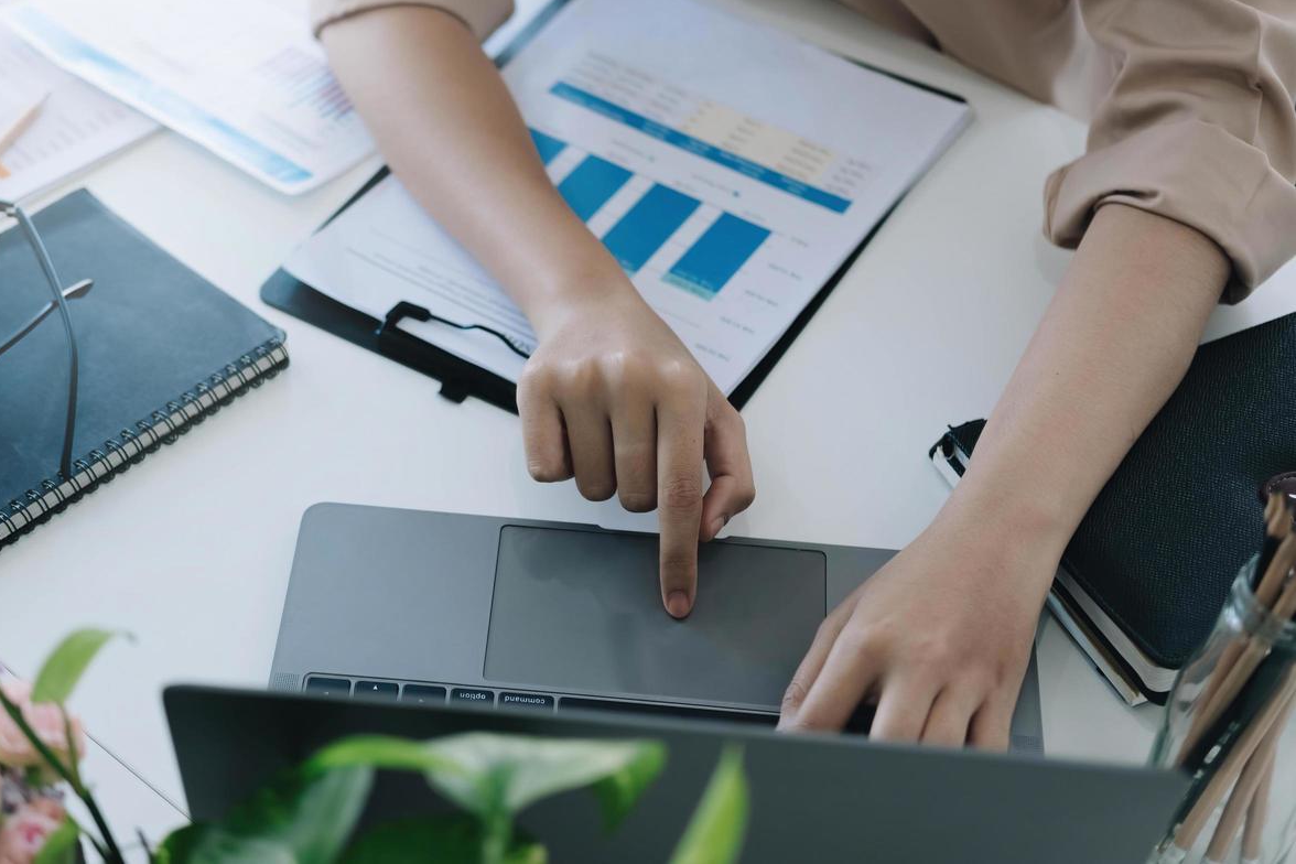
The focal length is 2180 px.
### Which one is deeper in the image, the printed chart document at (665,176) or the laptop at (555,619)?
The printed chart document, by depth.

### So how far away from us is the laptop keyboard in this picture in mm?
The depth is 826mm.

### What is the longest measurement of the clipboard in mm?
314mm end to end.

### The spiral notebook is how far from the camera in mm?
Somewhere near 907mm.

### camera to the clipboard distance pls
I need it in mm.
Approximately 938mm.

